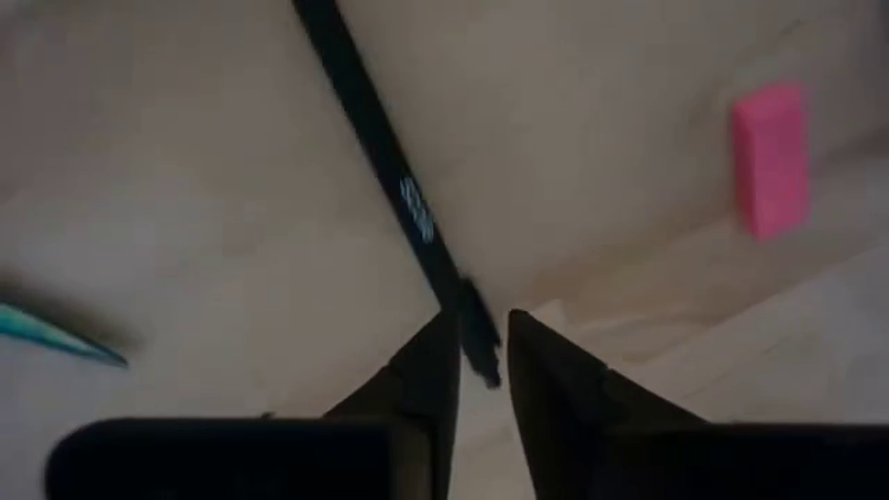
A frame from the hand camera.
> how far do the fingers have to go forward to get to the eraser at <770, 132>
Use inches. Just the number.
2.3
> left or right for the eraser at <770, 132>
right
